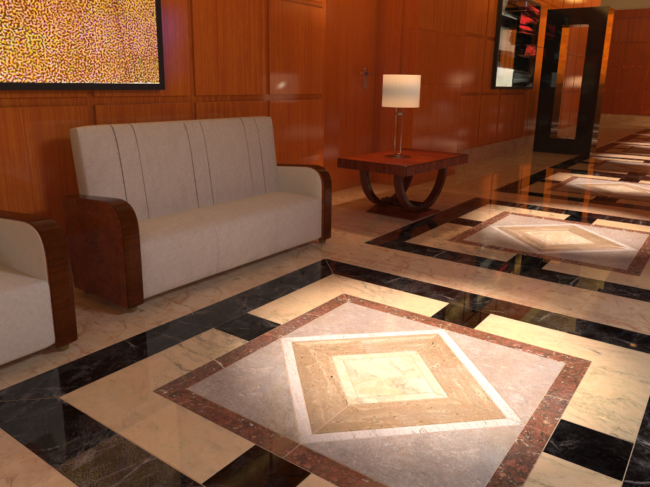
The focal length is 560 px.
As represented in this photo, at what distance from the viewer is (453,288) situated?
340 centimetres

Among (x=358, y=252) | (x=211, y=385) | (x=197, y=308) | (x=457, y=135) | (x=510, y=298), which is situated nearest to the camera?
(x=211, y=385)

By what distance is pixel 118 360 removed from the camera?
246cm

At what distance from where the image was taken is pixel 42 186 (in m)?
3.23

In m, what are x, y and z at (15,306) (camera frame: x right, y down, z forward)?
(-1.26, 0.35, 2.29)

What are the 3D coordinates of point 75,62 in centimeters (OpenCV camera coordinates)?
(-143, -91, 322)

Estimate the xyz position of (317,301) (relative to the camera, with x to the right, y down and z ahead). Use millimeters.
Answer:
(-45, 452, 3158)

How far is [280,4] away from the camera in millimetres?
4605

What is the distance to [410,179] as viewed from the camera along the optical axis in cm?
569

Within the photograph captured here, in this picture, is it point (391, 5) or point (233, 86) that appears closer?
point (233, 86)

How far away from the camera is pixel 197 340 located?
2665 mm

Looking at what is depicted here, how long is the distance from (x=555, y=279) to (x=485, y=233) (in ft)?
3.68

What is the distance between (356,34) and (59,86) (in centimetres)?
378

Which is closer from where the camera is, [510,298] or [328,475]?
[328,475]

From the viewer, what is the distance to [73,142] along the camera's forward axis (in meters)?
3.09

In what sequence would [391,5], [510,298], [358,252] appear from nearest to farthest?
1. [510,298]
2. [358,252]
3. [391,5]

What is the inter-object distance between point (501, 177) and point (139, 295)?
567 cm

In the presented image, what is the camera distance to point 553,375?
7.87ft

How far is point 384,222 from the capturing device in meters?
4.96

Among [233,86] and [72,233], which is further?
[233,86]

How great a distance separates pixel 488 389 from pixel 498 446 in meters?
0.37

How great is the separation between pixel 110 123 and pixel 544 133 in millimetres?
8698

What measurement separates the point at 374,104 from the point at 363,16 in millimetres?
1012
